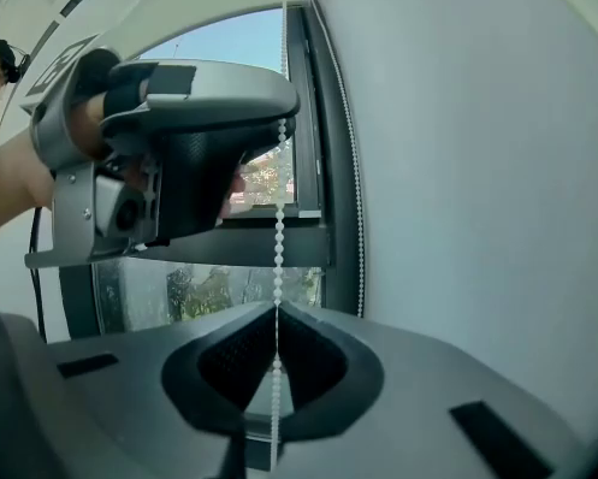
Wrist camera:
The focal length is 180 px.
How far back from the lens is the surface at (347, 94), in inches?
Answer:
approximately 8.2 in
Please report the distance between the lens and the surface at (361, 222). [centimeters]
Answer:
approximately 21.9 cm
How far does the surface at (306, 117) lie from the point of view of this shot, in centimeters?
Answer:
approximately 25.3 cm
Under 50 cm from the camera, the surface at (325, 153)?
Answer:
yep
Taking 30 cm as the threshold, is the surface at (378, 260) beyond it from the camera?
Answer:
nope
